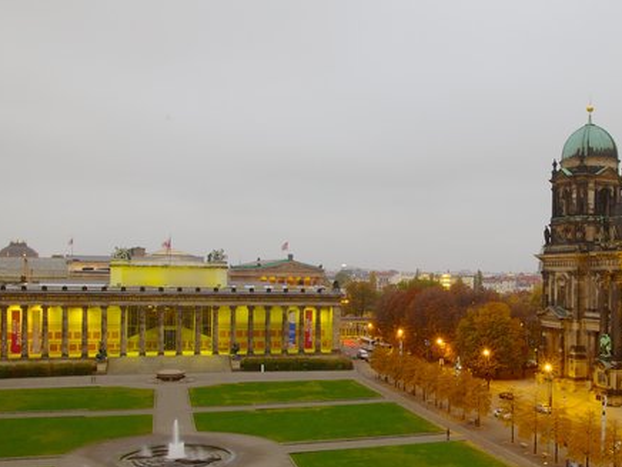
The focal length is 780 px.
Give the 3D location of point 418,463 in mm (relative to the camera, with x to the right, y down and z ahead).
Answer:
(8715, 18611, 61080)

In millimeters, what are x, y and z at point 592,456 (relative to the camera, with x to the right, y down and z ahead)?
(20803, 16482, 54182)

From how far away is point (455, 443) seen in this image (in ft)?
225

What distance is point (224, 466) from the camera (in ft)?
205

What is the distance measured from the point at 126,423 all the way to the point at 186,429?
6.84m

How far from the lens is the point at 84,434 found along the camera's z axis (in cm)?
7565

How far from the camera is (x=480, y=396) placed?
76474mm

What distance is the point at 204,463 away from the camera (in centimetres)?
6374

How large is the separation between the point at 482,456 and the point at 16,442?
41309 millimetres

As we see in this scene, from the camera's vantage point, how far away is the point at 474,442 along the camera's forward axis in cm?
6977

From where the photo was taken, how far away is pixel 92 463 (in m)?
64.1

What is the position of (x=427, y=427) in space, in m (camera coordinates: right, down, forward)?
(11.75, 19.62, 76.36)

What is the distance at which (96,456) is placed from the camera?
219 ft

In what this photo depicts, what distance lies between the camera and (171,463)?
6379 centimetres
